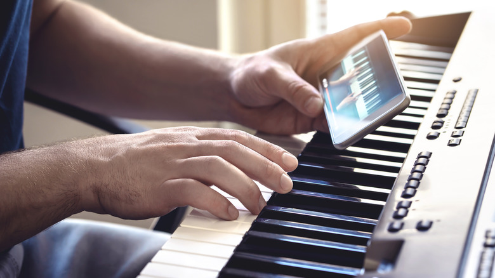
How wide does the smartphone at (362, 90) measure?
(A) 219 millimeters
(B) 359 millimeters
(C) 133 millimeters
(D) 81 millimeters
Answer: (D) 81 millimeters
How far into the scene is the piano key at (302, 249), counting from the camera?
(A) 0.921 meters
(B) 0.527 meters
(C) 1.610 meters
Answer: (B) 0.527 meters
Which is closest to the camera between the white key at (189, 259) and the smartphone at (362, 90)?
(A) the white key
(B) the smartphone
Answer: (A) the white key
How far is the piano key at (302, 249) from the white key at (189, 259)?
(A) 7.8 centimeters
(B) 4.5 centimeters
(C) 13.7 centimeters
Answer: (A) 7.8 centimeters
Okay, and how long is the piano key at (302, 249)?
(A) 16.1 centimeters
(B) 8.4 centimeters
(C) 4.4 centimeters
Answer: (B) 8.4 centimeters
